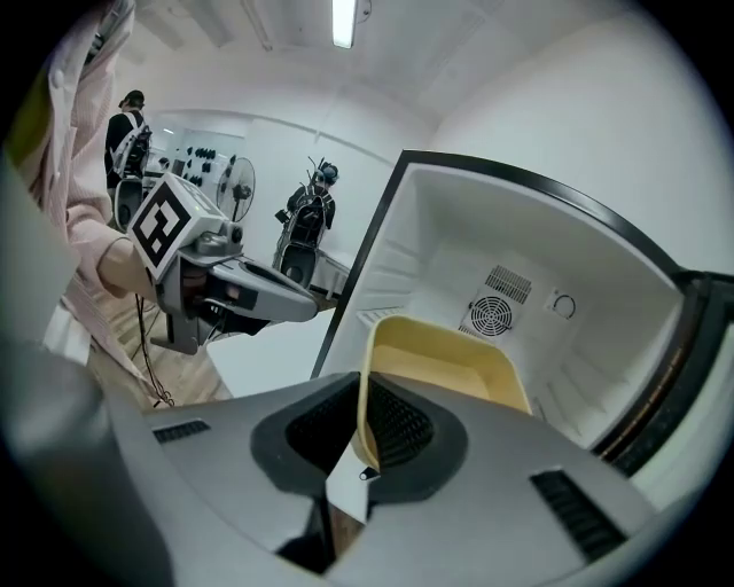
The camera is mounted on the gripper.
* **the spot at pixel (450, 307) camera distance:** 0.37 metres
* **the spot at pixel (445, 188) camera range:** 0.20 metres
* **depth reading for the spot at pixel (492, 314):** 0.30 metres
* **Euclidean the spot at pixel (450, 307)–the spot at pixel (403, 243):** 0.20 metres
